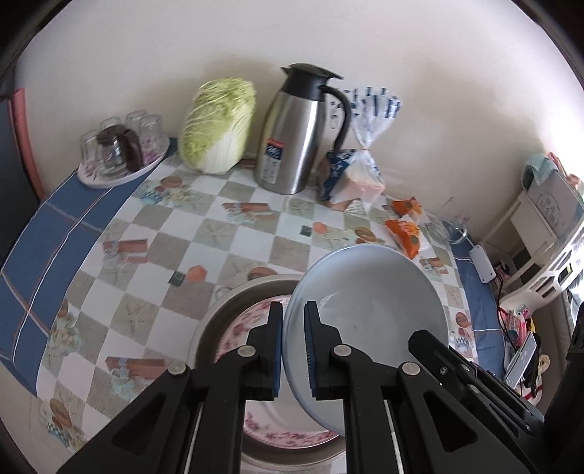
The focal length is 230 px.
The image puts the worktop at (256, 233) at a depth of 39 centimeters.
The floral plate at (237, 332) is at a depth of 23 centimeters.
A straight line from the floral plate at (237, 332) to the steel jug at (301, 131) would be 35 centimeters long.
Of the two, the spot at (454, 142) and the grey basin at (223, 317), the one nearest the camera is the grey basin at (223, 317).
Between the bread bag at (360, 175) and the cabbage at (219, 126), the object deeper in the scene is the bread bag.
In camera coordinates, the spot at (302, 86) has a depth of 32 centimeters.
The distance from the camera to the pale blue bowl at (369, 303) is 15 centimeters.
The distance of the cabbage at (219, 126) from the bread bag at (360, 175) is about 28 centimeters.
